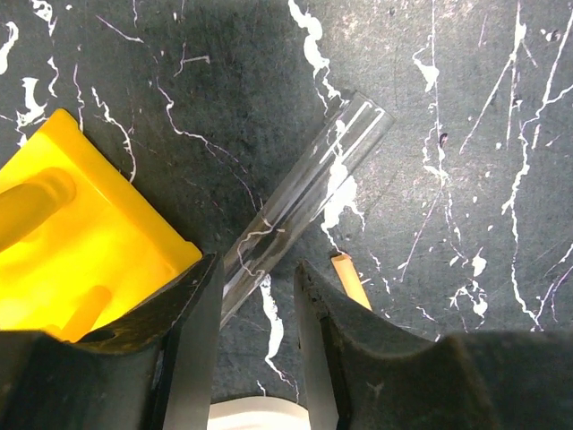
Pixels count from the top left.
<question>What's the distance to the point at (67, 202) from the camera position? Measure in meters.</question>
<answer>0.135 m or so.</answer>
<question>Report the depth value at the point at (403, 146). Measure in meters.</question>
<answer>The camera is 0.148 m from the point at (403, 146).</answer>
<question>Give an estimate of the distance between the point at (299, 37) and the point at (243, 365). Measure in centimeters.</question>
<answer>Roughly 14.8 cm.</answer>
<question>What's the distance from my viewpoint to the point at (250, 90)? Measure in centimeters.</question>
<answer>13.9 cm or so.</answer>
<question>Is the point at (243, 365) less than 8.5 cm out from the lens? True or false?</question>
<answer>false</answer>
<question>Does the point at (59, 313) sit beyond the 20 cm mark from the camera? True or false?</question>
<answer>false</answer>
